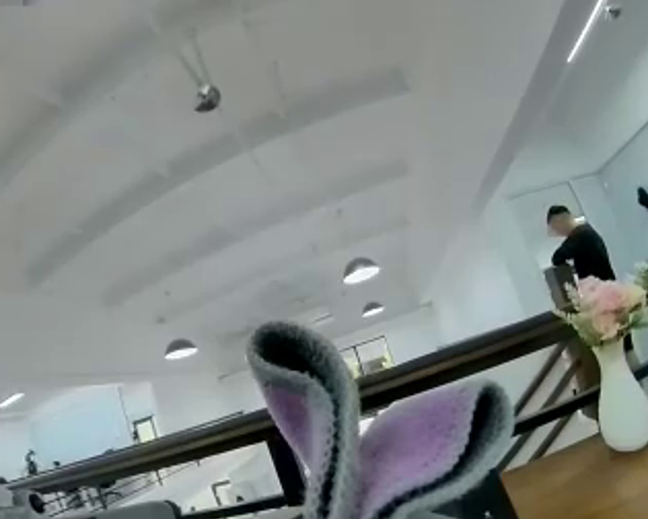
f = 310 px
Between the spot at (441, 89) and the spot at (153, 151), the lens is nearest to the spot at (441, 89).
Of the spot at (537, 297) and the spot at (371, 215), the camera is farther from the spot at (371, 215).
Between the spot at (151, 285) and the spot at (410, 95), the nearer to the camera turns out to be the spot at (410, 95).
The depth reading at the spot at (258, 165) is 14.5 ft.
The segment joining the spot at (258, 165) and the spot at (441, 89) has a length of 8.1 ft.
